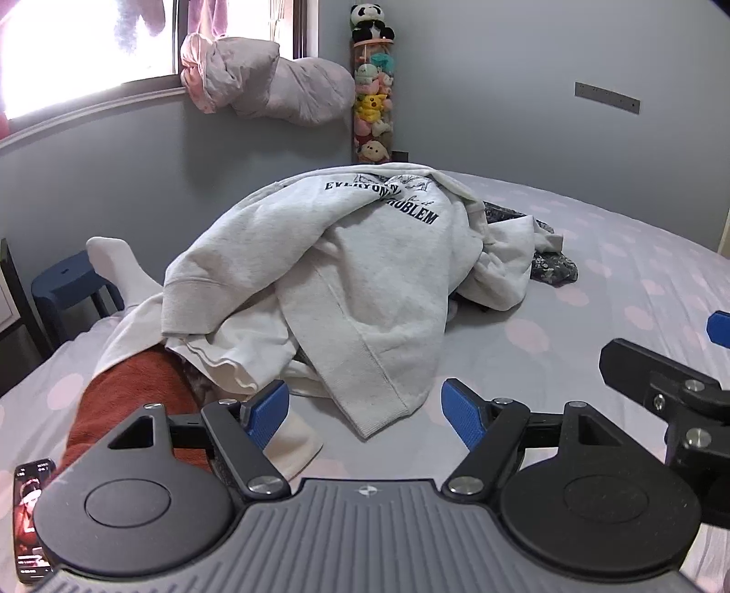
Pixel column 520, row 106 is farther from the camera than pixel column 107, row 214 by 0.7 m.
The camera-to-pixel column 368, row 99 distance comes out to 1.7 m.
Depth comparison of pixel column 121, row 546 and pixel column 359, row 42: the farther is pixel column 359, row 42.
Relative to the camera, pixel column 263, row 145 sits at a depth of 1.4 m.
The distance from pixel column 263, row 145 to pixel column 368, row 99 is 0.7 m.
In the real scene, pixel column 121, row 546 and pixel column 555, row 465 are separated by 0.1 m, point to point.
